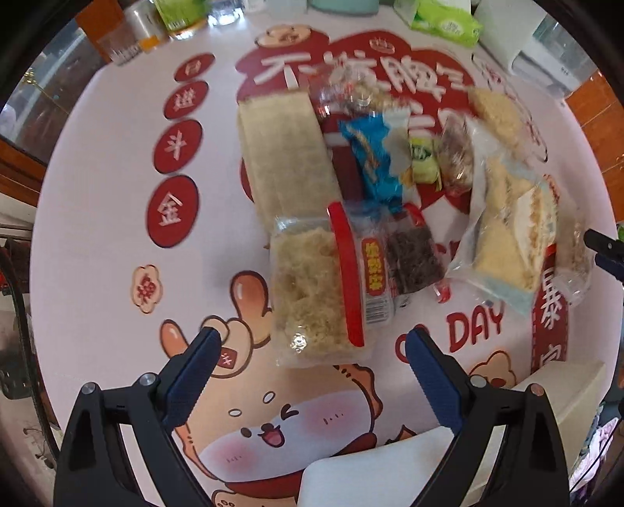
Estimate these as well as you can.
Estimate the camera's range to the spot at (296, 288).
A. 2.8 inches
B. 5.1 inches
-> B. 5.1 inches
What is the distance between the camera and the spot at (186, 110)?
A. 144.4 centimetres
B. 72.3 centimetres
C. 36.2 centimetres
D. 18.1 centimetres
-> D. 18.1 centimetres
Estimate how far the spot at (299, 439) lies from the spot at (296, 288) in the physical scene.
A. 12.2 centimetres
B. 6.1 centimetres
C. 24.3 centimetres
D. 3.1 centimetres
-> A. 12.2 centimetres
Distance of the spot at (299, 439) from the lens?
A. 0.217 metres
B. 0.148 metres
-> B. 0.148 metres
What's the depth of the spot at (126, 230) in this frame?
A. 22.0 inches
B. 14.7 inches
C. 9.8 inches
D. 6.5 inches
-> D. 6.5 inches
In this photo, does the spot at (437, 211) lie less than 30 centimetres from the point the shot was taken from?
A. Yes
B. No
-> A. Yes
